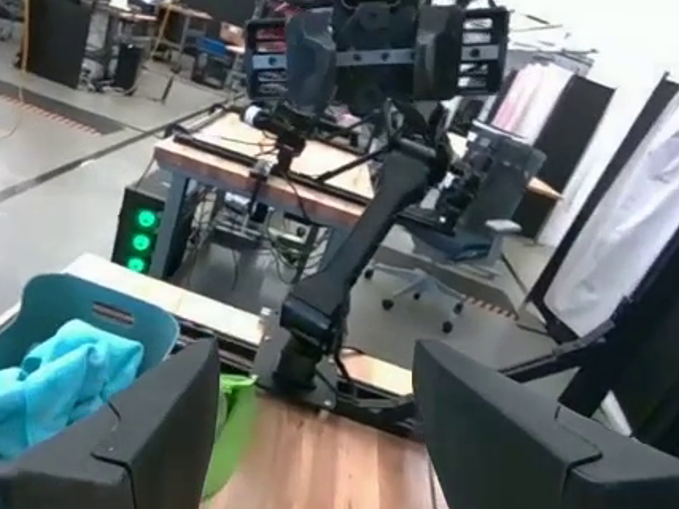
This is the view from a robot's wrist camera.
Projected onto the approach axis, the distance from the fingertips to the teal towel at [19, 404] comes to 12.0 inches.
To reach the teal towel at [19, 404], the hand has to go left.
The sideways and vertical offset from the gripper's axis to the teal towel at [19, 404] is 9.7 inches left and 8.5 inches down.
